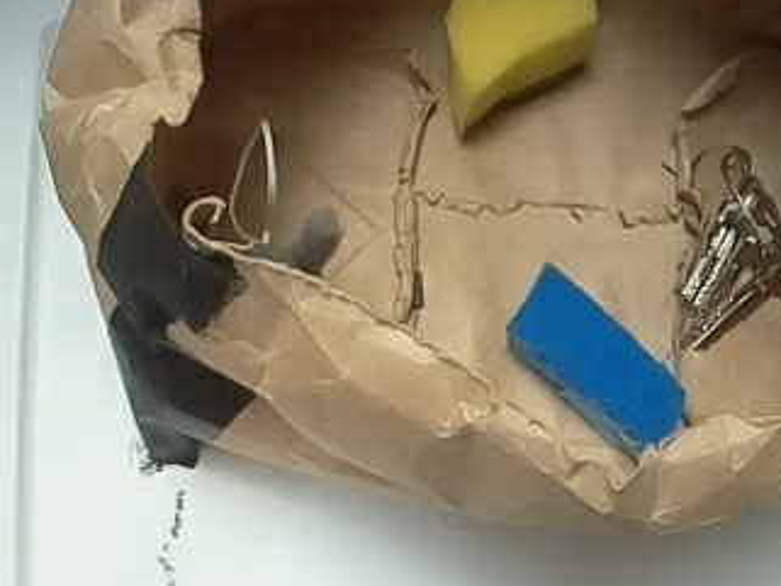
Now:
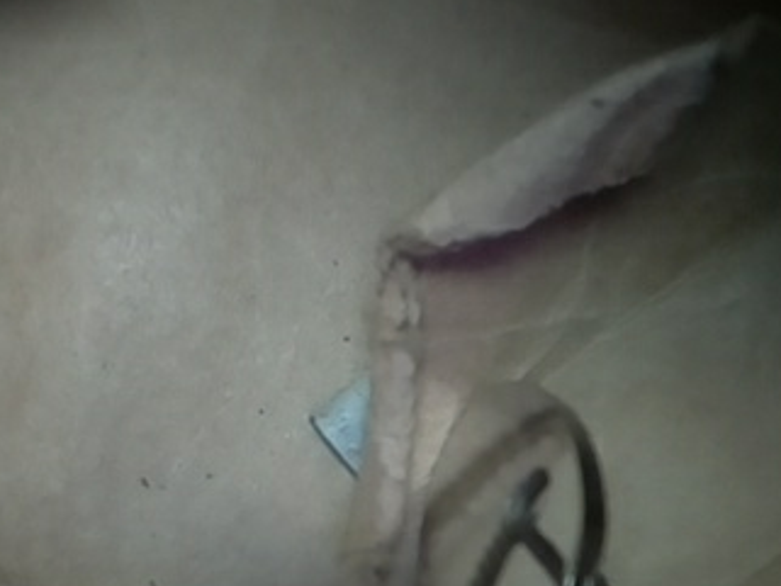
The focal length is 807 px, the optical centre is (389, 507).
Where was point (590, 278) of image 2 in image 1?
[724, 115]
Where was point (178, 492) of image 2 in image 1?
[635, 184]
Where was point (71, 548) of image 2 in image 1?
[613, 199]
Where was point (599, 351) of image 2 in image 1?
[730, 132]
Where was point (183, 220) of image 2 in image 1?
[624, 123]
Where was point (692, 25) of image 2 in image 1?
[737, 50]
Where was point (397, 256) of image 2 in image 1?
[679, 117]
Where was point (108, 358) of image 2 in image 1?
[613, 157]
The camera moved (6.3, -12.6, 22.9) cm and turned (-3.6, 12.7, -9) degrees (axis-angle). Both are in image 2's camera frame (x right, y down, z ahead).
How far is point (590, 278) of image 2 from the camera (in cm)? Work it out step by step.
In image 1: (724, 115)
Lens distortion: too large to triangulate
Depth: about 7.1 cm
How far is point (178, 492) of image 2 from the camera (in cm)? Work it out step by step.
In image 1: (635, 184)
Lens distortion: small
Corrected for the turn = (635, 184) rotated by (3.6, -12.7, 9) degrees = (503, 169)
Disparity in x = 503 - 178 = 325 px
Pixels from centre = 503 - 389 = 114 px
Depth = (focal length * move right - pixels from centre * move ahead) / disparity = (807 * 6.3 - 114 * 22.9) / 325 = (5084.1 - 2610.6) / 325 = 2473.5 / 325 = 7.6 cm
